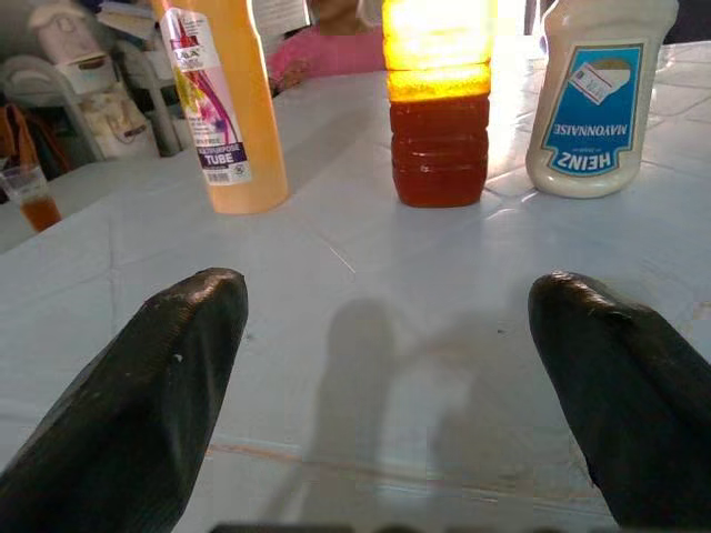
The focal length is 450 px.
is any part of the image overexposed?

yes, the top area near the middle bottle

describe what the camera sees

Two dark gripper fingers reach over a pale table with an orange bottle, a bottle of dark red-brown liquid and a white Heinz bottle at the back, and some background clutter at upper left.

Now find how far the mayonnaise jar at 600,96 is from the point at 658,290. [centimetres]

10.9

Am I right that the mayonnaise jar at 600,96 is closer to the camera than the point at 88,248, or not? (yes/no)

Yes

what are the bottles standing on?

a pale, light-coloured tabletop

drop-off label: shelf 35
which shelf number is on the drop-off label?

The drop-off label says shelf 35.

